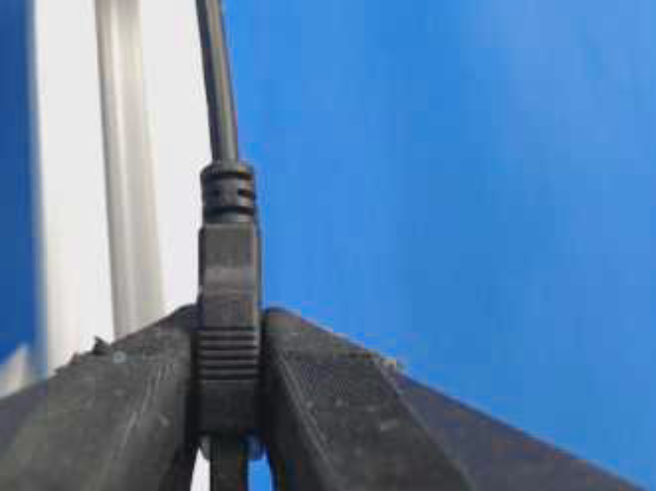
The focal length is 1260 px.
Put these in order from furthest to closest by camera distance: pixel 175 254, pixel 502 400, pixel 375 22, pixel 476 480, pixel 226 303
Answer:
pixel 375 22 > pixel 502 400 > pixel 175 254 > pixel 226 303 > pixel 476 480

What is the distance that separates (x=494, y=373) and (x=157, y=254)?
0.251 ft

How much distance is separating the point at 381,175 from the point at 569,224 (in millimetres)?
41

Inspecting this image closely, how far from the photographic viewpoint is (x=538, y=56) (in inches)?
11.17

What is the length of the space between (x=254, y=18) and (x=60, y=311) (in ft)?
0.329

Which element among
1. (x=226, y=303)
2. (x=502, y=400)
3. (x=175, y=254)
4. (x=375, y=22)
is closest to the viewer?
(x=226, y=303)

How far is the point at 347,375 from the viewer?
4.60 inches

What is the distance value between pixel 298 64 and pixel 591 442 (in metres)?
0.096

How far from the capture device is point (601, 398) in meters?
0.247

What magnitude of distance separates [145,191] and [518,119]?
10.0 cm

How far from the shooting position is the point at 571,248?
26.1 cm

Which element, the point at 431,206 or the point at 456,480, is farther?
the point at 431,206

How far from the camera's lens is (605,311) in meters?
0.256

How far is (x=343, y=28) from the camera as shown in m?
0.273

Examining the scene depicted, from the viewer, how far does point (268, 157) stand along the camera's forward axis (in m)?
0.251

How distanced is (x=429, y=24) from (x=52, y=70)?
0.101 metres

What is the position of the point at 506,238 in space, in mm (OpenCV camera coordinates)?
(36, -1, 258)

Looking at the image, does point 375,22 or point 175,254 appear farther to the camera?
point 375,22

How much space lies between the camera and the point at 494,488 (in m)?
0.079

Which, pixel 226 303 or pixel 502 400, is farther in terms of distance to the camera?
pixel 502 400

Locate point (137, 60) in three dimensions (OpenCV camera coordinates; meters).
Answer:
(-0.032, -0.032, 0.215)

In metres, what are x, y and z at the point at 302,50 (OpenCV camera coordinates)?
(-0.005, -0.041, 0.267)

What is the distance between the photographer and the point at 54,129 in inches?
7.99
